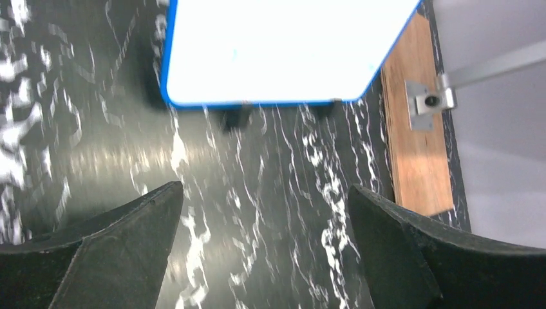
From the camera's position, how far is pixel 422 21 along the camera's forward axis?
2.077ft

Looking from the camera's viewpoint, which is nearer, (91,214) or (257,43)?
(91,214)

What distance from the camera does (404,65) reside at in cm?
55.3

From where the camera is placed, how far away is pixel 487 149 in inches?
27.48

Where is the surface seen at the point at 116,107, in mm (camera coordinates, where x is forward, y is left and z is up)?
(242, 132, 43)

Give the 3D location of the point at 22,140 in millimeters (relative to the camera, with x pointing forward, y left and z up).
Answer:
(202, 180, 12)

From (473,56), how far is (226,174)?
74.3 cm

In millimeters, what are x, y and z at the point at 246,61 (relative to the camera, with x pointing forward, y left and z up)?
(262, 20, 90)

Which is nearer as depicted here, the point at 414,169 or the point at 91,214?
the point at 91,214

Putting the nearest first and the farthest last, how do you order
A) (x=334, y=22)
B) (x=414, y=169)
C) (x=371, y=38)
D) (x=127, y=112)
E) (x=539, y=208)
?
(x=127, y=112) → (x=334, y=22) → (x=371, y=38) → (x=414, y=169) → (x=539, y=208)

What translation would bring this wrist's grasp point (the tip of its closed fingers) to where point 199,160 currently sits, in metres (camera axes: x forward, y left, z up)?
(0.134, 0.067, 0.014)

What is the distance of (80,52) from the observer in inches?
9.04

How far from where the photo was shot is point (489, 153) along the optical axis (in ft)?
2.283

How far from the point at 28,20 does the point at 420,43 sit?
676mm

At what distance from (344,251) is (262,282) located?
0.147m

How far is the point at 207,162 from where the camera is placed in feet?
0.946

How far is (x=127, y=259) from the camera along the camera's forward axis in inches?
3.65

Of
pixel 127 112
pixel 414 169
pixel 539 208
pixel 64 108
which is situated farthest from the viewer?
pixel 539 208

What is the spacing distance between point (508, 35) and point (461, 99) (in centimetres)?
16.4

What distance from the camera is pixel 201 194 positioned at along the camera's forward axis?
28.1 centimetres

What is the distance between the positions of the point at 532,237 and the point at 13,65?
96.7cm

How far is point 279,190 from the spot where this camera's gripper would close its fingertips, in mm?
195

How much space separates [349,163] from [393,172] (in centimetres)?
12.2

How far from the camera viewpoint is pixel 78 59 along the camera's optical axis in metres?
0.229

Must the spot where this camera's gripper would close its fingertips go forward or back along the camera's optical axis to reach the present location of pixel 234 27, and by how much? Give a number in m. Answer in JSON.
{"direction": "forward", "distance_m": 0.082}

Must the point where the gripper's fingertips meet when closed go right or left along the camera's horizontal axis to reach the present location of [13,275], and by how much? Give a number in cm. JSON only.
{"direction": "left", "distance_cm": 4.6}

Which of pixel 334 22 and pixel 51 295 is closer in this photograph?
pixel 51 295
